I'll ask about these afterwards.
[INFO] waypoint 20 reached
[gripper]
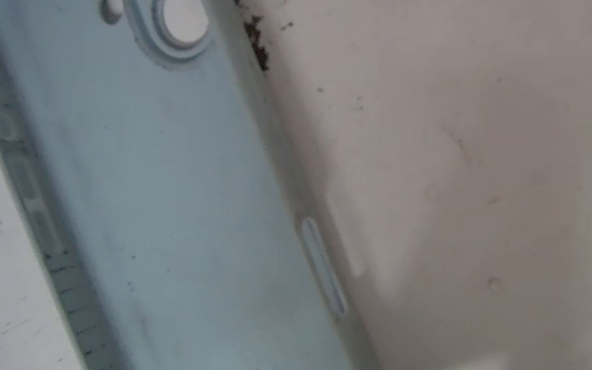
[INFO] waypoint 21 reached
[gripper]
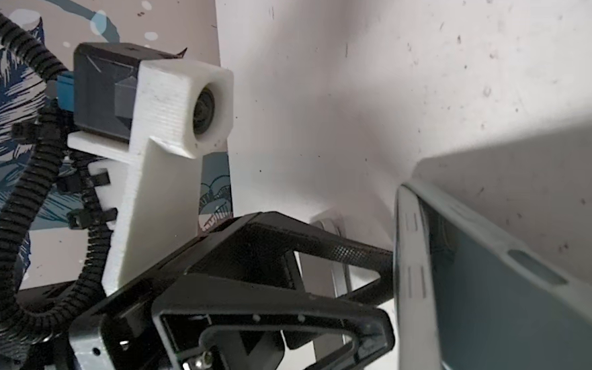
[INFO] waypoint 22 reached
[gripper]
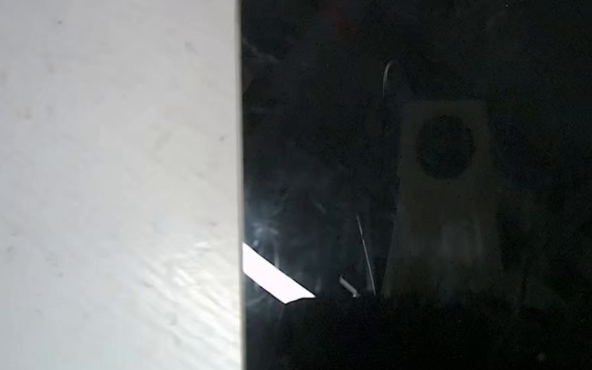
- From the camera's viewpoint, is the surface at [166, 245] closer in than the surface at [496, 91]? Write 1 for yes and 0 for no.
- 0
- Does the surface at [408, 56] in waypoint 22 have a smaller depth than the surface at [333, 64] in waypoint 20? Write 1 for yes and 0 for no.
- 1
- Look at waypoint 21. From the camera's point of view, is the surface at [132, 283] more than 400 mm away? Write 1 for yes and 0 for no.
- 0
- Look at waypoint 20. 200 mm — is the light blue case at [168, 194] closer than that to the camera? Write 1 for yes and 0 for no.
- 1
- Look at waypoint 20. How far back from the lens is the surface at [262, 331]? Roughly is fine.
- 121 mm
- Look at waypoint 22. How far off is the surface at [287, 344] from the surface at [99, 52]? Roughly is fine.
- 114 mm
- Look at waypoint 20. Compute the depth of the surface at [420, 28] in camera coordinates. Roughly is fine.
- 95 mm
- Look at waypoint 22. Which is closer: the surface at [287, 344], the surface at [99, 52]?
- the surface at [287, 344]
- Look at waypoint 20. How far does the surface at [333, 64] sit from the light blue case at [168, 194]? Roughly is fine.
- 53 mm
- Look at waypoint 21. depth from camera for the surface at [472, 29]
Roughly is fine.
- 145 mm
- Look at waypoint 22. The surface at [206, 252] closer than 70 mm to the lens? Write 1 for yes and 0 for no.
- 0
